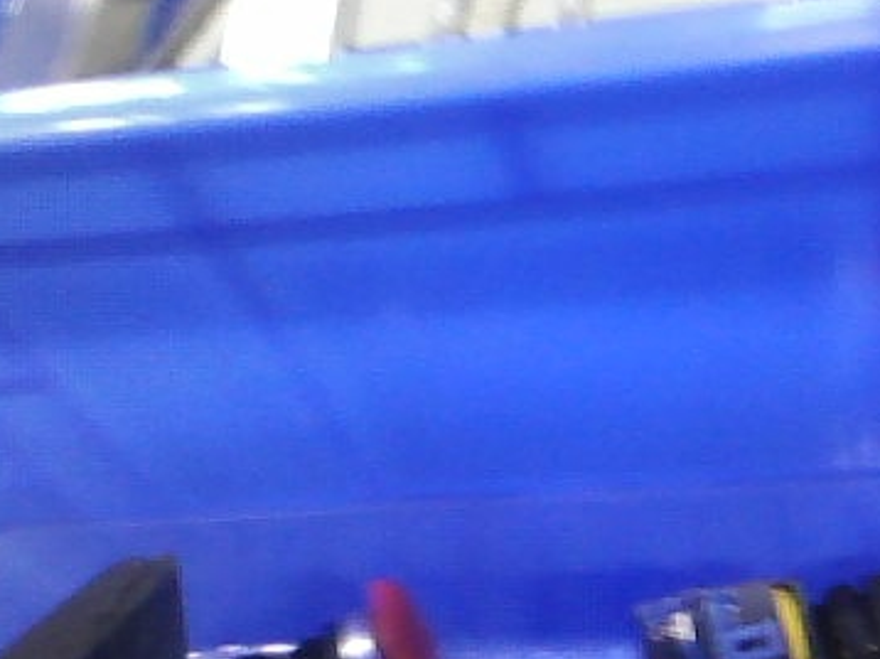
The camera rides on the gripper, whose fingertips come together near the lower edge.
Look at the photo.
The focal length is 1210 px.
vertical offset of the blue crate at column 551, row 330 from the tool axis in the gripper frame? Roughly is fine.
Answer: Move 3 centimetres down.
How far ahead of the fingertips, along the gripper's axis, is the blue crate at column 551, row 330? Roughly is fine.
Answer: I'd say 16 centimetres.
